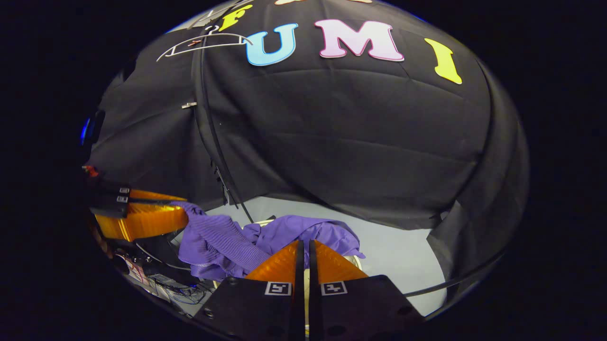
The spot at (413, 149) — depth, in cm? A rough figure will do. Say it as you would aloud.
Fifty-five centimetres.

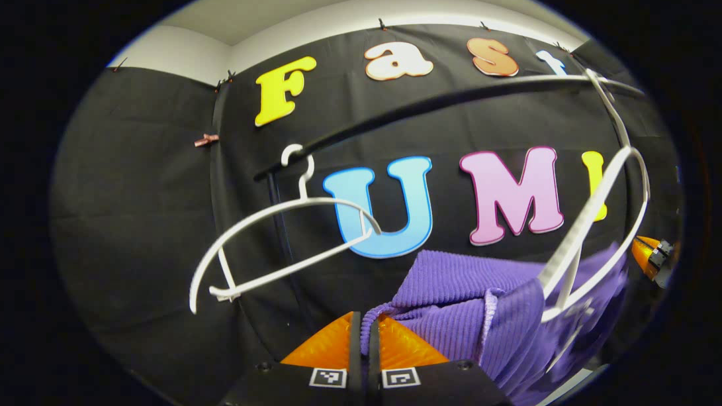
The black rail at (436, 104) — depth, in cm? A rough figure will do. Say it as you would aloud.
Fifteen centimetres.

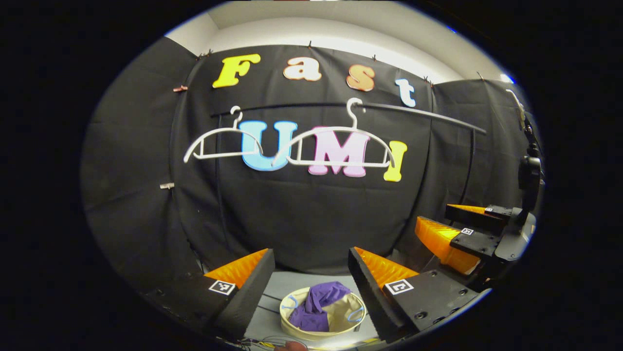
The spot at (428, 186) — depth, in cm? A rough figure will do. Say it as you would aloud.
Ninety-three centimetres.

